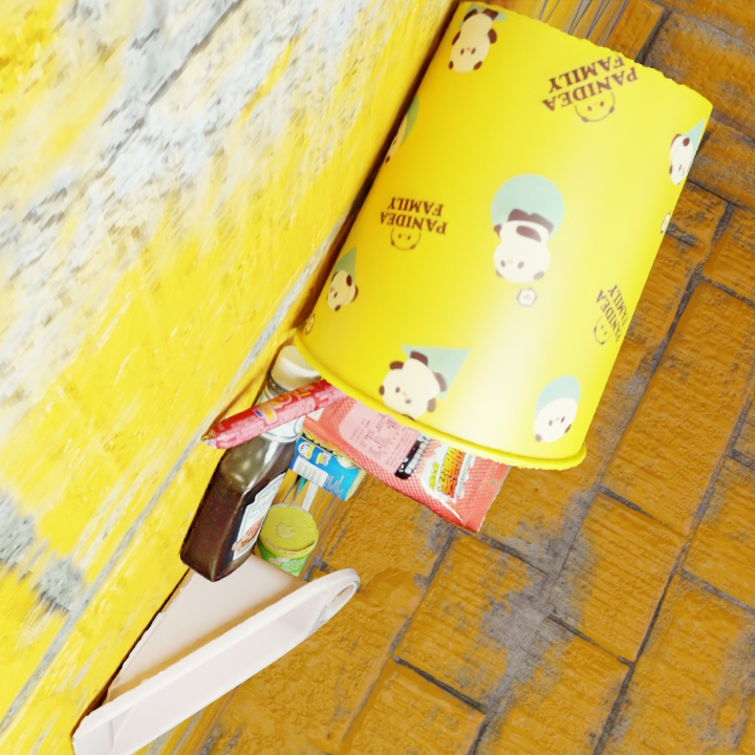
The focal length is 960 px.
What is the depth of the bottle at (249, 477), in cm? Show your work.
Endpoints: (301, 356), (204, 577)
True span ~ 18.3 cm
Apparent span = sqrt((301 - 204)**2 + (577 - 356)**2) = 241 px
Depth = focal length * true span / apparent span = 960 * 18.3 / 241 = 72.9 cm
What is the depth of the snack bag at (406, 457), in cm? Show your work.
Endpoints: (309, 414), (494, 500)
True span ~ 19.2 cm
Apparent span = sqrt((494 - 309)**2 + (500 - 414)**2) = 204 px
Depth = focal length * true span / apparent span = 960 * 19.2 / 204 = 90.4 cm
